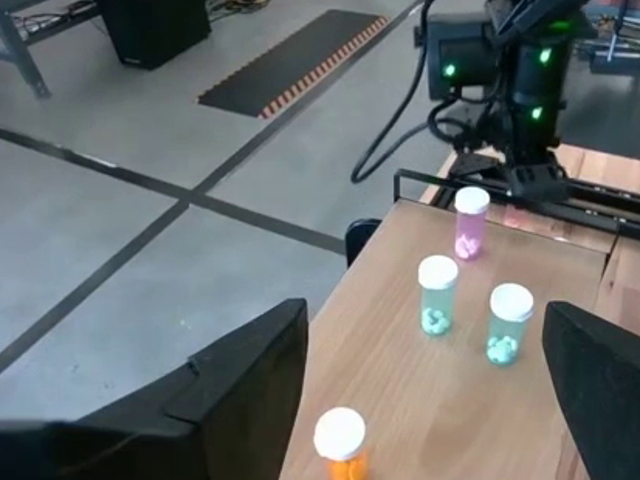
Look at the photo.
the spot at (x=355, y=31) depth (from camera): 3.2 m.
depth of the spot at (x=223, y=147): 2.4 m.
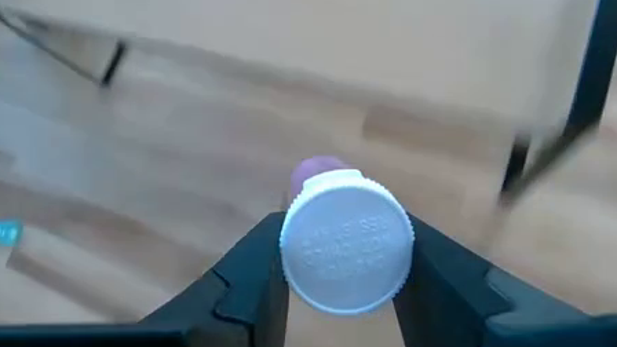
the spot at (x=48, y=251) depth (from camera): 0.4 m.
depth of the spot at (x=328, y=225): 0.1 m.
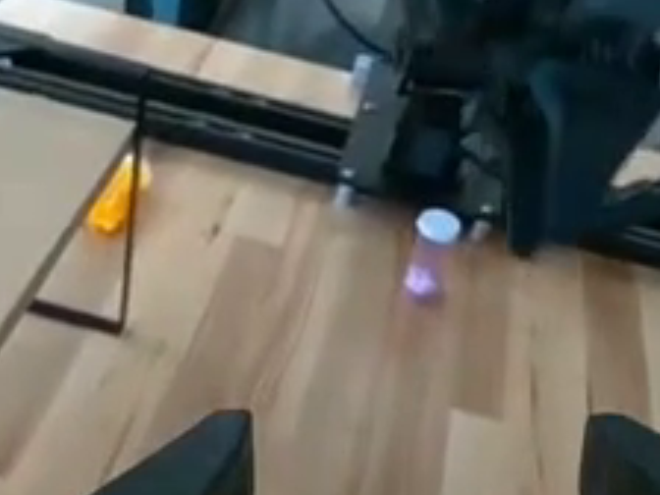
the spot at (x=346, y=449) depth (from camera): 0.5 m.
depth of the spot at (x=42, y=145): 0.5 m.
